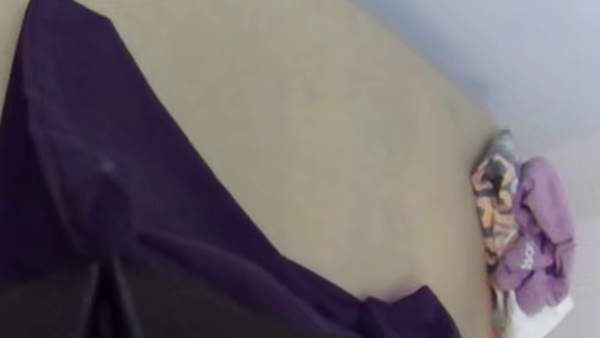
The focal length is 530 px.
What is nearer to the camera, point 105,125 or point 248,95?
point 105,125

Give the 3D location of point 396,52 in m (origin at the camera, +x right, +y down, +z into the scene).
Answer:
(0.128, -0.141, 0.650)

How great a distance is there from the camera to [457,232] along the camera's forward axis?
685 millimetres

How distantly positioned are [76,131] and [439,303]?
43.4cm

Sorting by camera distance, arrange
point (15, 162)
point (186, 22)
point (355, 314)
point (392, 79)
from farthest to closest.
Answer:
point (392, 79), point (355, 314), point (186, 22), point (15, 162)

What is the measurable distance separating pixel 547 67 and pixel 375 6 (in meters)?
0.371

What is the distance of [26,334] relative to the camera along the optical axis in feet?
0.177

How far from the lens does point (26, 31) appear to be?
29.2 cm

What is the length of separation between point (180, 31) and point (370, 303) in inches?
11.50

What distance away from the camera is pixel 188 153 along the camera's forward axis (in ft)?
1.208

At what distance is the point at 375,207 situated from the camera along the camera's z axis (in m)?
0.545

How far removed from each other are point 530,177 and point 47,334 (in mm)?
750

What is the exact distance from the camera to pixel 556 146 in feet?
3.857

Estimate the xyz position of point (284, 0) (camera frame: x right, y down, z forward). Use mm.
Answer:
(-10, -164, 504)

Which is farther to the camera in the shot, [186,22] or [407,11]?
[407,11]

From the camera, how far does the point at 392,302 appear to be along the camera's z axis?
0.518 metres

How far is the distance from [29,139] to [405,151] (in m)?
0.439

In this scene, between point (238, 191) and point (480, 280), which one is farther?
point (480, 280)

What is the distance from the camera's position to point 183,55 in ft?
1.294

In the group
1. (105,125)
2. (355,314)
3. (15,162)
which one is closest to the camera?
(15,162)

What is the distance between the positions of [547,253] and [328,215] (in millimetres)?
418

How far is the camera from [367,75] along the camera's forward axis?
0.586 meters

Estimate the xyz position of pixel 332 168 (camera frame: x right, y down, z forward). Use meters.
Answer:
(0.032, 0.000, 0.503)
